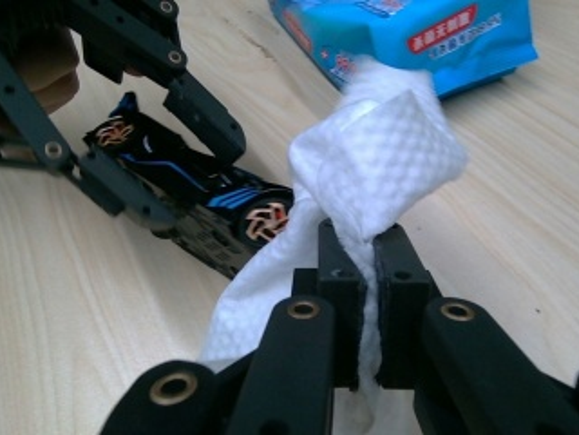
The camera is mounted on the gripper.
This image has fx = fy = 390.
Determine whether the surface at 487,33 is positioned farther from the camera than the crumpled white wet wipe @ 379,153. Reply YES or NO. YES.
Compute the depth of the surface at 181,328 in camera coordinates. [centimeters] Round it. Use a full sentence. The range from the camera to the surface at 181,328 is 19 centimeters.
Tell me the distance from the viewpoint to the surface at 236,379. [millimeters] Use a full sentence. Seen from the camera, the surface at 236,379 lies at a depth of 62 millimeters.
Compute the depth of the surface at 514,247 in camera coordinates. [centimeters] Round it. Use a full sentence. Relative to the camera, the surface at 514,247 sits at a depth of 19 centimeters.
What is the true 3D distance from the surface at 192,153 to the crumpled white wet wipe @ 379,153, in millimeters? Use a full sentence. Going straight from the surface at 192,153 to the crumpled white wet wipe @ 379,153 covers 102 millimeters.
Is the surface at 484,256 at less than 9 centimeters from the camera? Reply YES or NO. NO.
